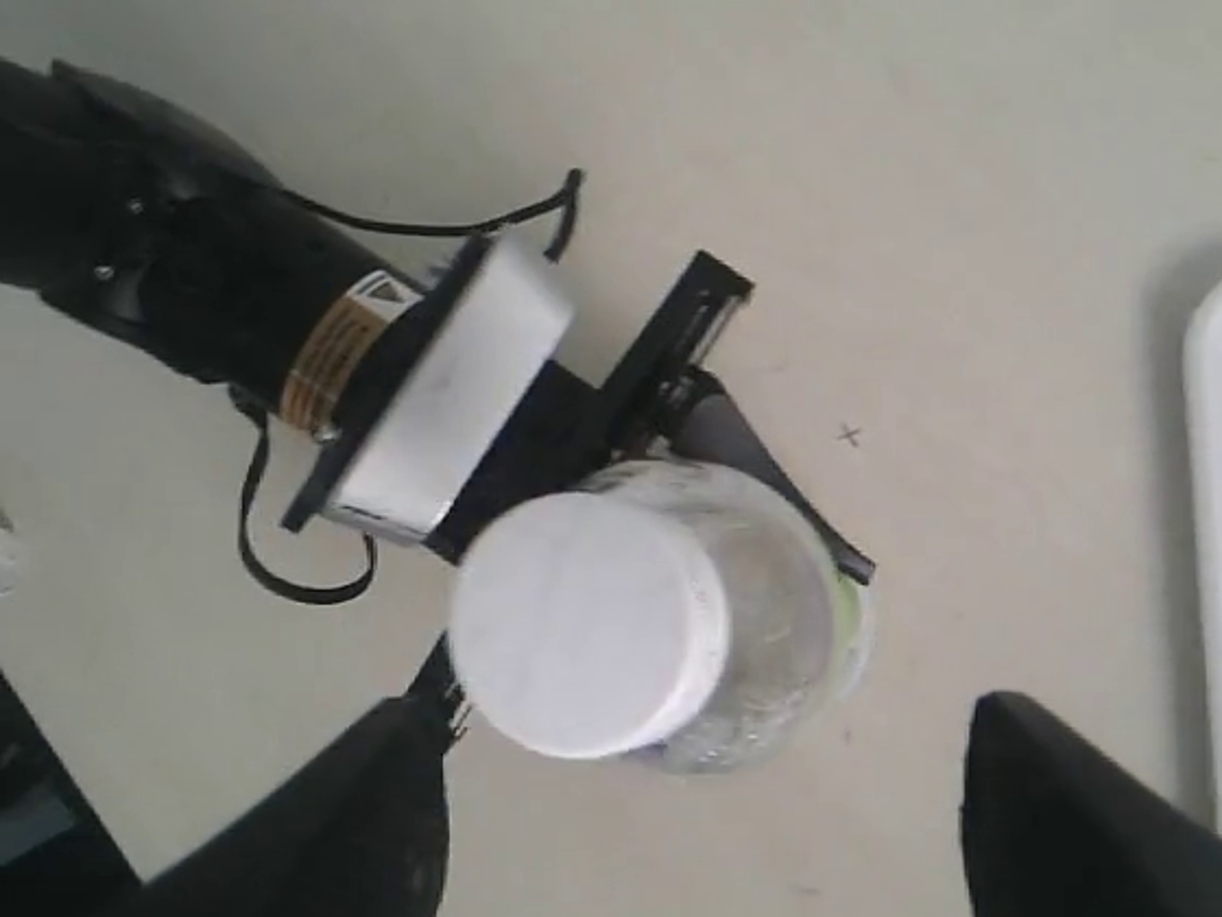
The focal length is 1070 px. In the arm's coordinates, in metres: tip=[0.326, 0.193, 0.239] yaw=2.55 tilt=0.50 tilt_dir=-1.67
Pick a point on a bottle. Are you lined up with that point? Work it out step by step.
Bottle: pixel (657, 614)
Spot straight below the gripper: (813, 687)
Offset right in the picture ≈ -0.014 m
Offset up in the picture ≈ 0.016 m
Picture right, in the arm's axes = (cos(yaw), sin(yaw)) = (cos(2.55), sin(2.55)) = (-0.830, 0.558)
Picture up, in the arm's axes = (-sin(yaw), cos(yaw)) = (-0.558, -0.830)
Move = offset right × picture right + offset up × picture up = -0.014 × (-0.830, 0.558) + 0.016 × (-0.558, -0.830) = (0.003, -0.021) m
Target = tip + move = (0.326, 0.193) + (0.003, -0.021) = (0.329, 0.172) m
Length of the move = √(0.003² + (-0.021)²) = 0.021 m
Lined up (within 0.02 m)? 0.021 ≥ 0.02, so no
